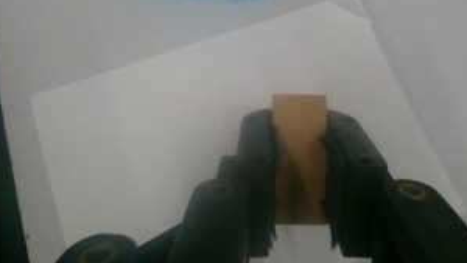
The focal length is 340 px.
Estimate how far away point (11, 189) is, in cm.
12.9
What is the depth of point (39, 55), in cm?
14.2
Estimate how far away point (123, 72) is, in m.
0.142
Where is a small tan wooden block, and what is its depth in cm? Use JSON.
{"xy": [298, 109], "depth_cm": 9.7}
